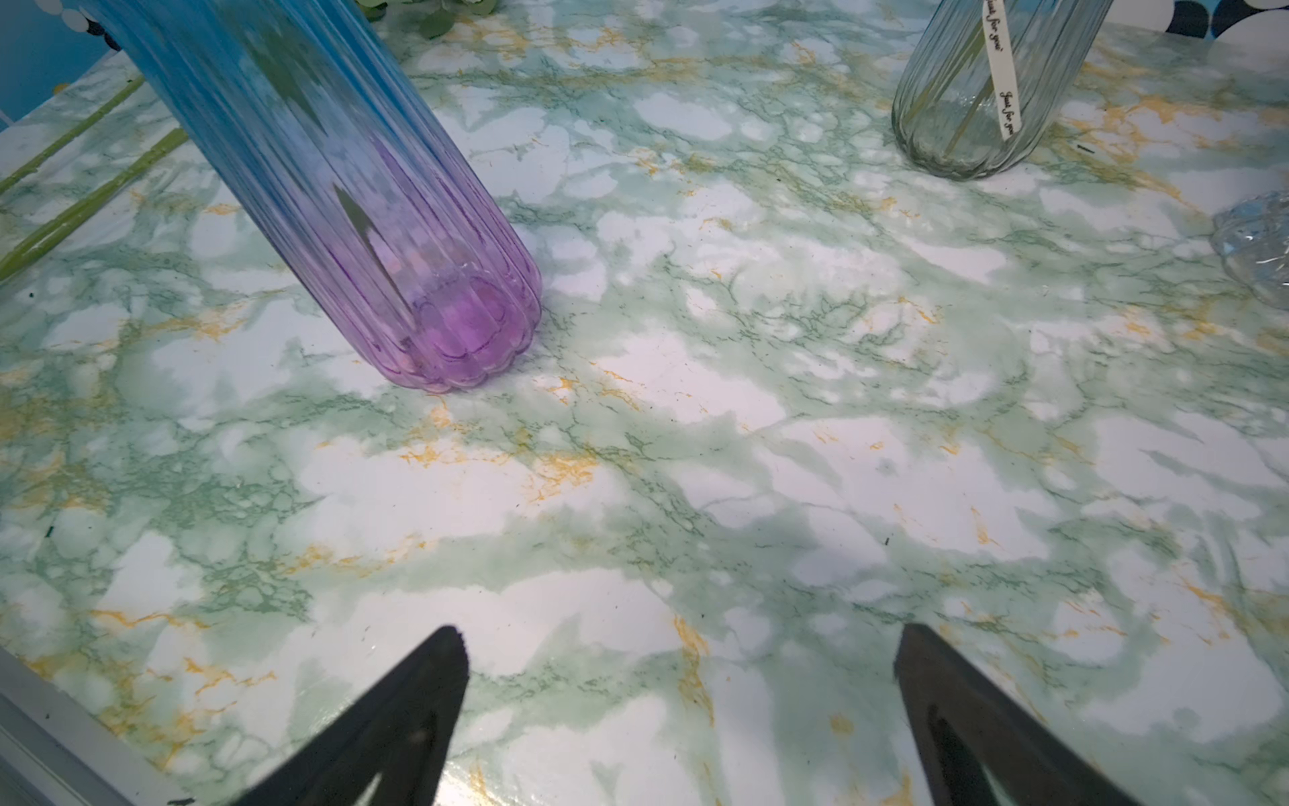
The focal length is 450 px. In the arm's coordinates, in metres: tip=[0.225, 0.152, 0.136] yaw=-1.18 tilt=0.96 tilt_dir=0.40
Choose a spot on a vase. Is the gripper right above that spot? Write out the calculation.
Vase: pixel (284, 88)
Spot straight below the gripper: (674, 654)
Error right in the image ≈ -0.128 m
Error up in the image ≈ 0.150 m
Image right, in the arm's axes = (cos(yaw), sin(yaw)) = (cos(-1.18), sin(-1.18)) = (0.381, -0.925)
Image up, in the arm's axes = (-sin(yaw), cos(yaw)) = (0.925, 0.381)
Move = error right * image right + error up * image up = -0.128 * (0.381, -0.925) + 0.150 * (0.925, 0.381) = (0.090, 0.176) m
New position = tip + move = (0.225, 0.152) + (0.090, 0.176) = (0.315, 0.328) m
Length of the move = sqrt(0.090^2 + 0.176^2) = 0.198 m
Lined up (within 0.02 m)? 0.198 >= 0.02, so no
